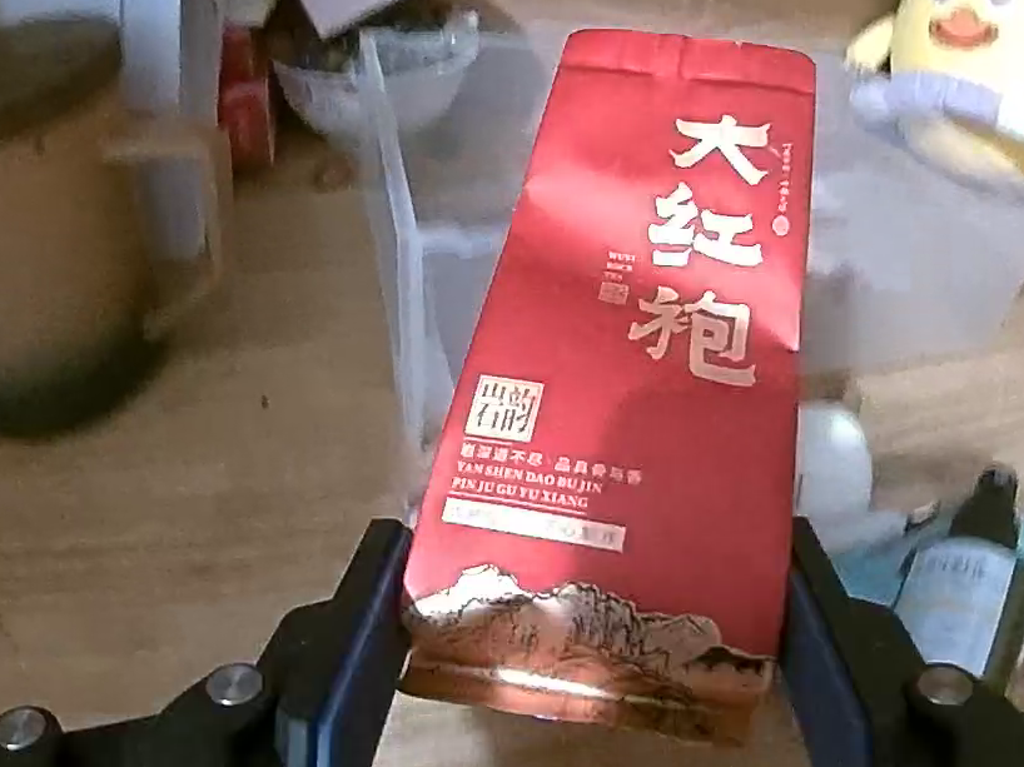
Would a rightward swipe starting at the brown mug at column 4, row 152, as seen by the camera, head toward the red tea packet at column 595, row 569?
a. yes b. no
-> a.
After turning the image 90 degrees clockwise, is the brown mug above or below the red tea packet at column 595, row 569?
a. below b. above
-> b.
